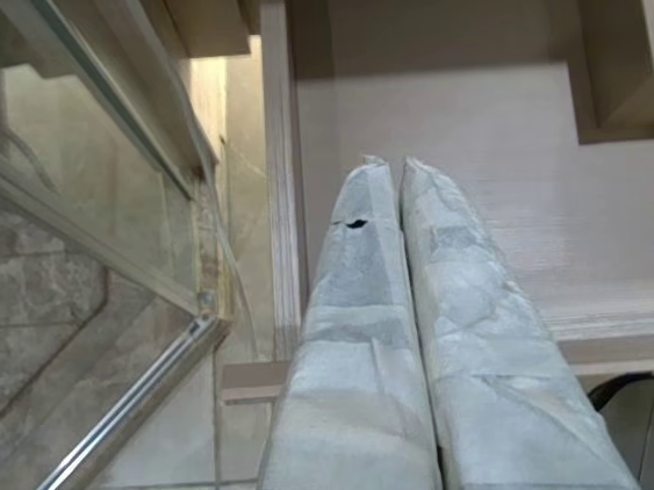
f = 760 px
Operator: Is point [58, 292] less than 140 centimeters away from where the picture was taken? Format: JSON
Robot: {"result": true}
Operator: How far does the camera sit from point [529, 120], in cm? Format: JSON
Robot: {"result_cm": 61.8}
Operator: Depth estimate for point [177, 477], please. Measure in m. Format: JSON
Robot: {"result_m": 0.785}
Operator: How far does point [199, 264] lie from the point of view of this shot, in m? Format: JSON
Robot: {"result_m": 0.802}
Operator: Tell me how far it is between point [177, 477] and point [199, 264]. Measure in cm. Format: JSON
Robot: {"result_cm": 22.5}
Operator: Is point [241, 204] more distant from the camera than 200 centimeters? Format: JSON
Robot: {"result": false}
